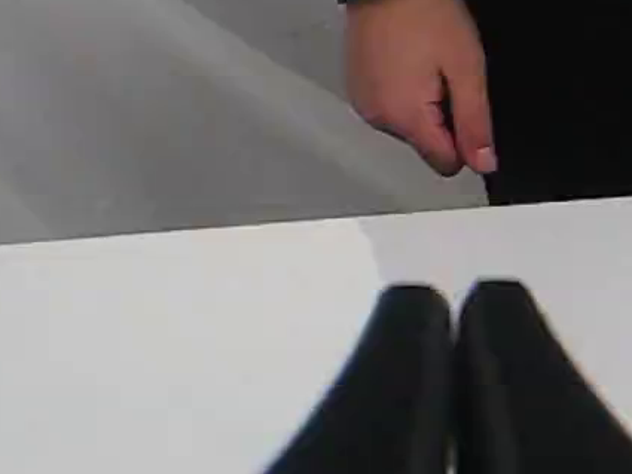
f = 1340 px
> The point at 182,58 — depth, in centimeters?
Around 118.5 cm.
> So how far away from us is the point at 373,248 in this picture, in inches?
Around 27.2 in.
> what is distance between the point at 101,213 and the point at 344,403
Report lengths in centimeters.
Around 116.9 cm.
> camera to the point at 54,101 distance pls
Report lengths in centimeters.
Around 119.8 cm.
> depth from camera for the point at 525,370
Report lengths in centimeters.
Around 9.9 cm.
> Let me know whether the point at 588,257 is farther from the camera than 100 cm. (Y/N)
N.
